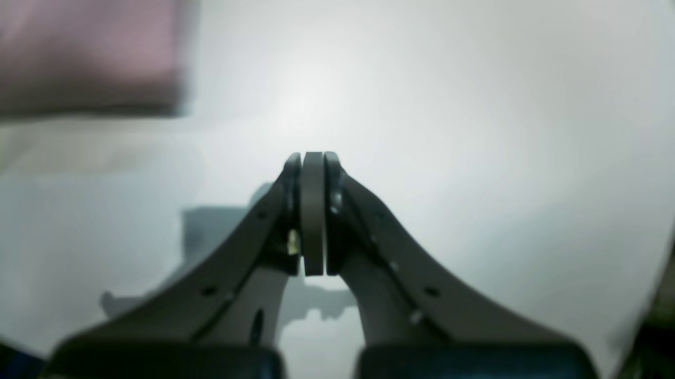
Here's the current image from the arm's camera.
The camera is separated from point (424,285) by 0.06 m.
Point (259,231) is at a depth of 0.08 m.
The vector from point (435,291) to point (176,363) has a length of 0.05 m.
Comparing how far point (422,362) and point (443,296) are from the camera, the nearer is point (422,362).
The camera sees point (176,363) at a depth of 0.04 m.
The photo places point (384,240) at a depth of 0.07 m.
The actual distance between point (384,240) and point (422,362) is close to 0.04 m.
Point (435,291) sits 0.06 m from the camera.
